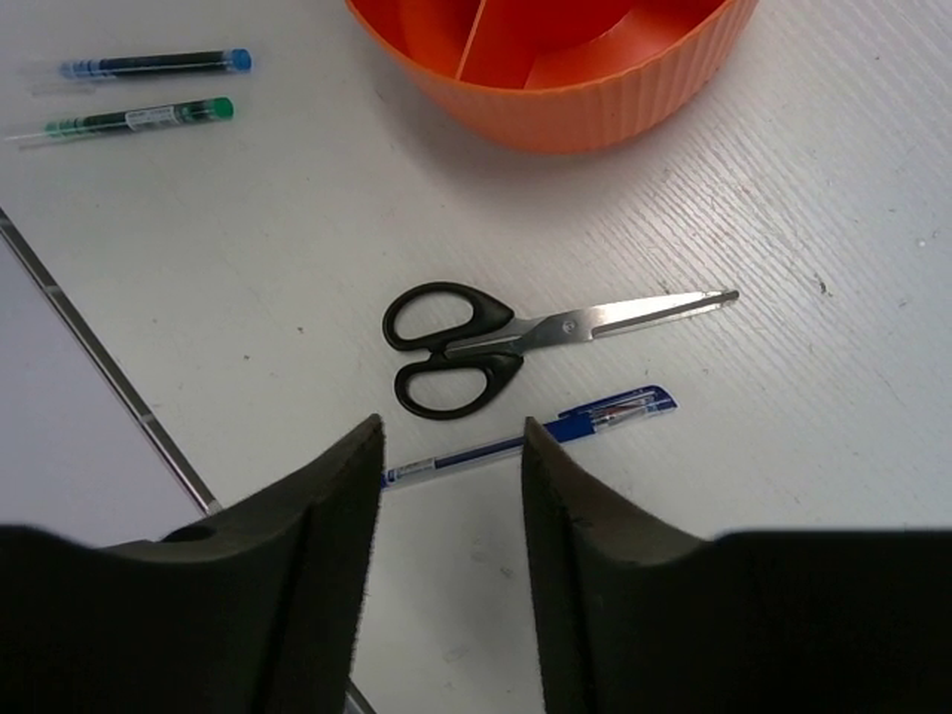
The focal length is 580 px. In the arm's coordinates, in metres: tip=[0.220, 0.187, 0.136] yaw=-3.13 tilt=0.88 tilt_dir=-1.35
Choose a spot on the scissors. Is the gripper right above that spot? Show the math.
Scissors: at (491, 345)
Spot straight below the gripper: (526, 393)
Gap right in the picture: about -0.016 m
Gap up in the picture: about 0.022 m
Picture right, in the arm's axes = (cos(yaw), sin(yaw)) = (cos(-3.13), sin(-3.13)) = (-1.000, -0.012)
Picture up, in the arm's axes = (-sin(yaw), cos(yaw)) = (0.012, -1.000)
Move = gap right * picture right + gap up * picture up = -0.016 * (-1.000, -0.012) + 0.022 * (0.012, -1.000) = (0.016, -0.022) m
Target = tip + move = (0.220, 0.187) + (0.016, -0.022) = (0.236, 0.165) m
Distance to move = sqrt(0.016^2 + (-0.022)^2) = 0.027 m
Lined up (within 0.02 m)? 0.027 >= 0.02, so no
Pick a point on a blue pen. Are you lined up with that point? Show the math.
Blue pen: at (586, 420)
Spot straight below the gripper: (526, 393)
Gap right in the picture: about 0.028 m
Gap up in the picture: about -0.010 m
Picture right, in the arm's axes = (cos(yaw), sin(yaw)) = (cos(-3.13), sin(-3.13)) = (-1.000, -0.012)
Picture up, in the arm's axes = (-sin(yaw), cos(yaw)) = (0.012, -1.000)
Move = gap right * picture right + gap up * picture up = 0.028 * (-1.000, -0.012) + (-0.010) * (0.012, -1.000) = (-0.028, 0.010) m
Target = tip + move = (0.220, 0.187) + (-0.028, 0.010) = (0.192, 0.197) m
Distance to move = sqrt((-0.028)^2 + 0.010^2) = 0.030 m
Lined up (within 0.02 m)? 0.030 >= 0.02, so no
